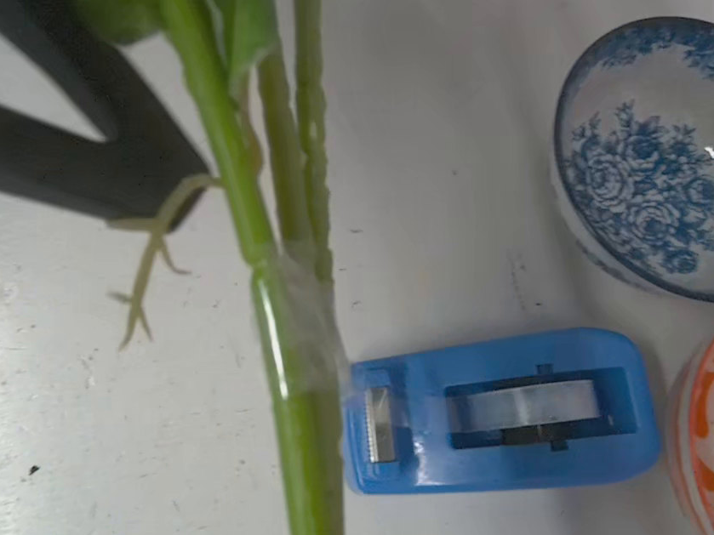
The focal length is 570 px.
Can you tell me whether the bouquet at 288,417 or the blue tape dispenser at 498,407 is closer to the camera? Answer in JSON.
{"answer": "bouquet"}
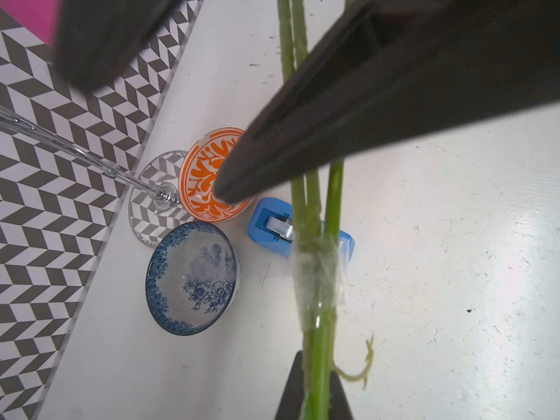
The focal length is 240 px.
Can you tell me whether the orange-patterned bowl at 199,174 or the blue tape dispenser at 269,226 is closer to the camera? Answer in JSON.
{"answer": "blue tape dispenser"}
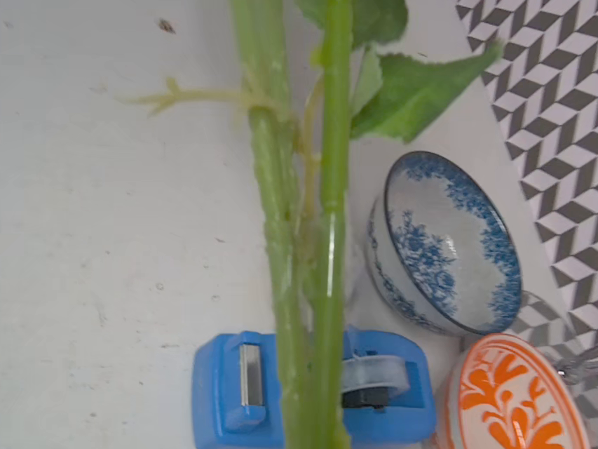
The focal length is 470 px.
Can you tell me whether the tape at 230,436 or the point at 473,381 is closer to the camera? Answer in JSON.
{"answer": "tape at 230,436"}
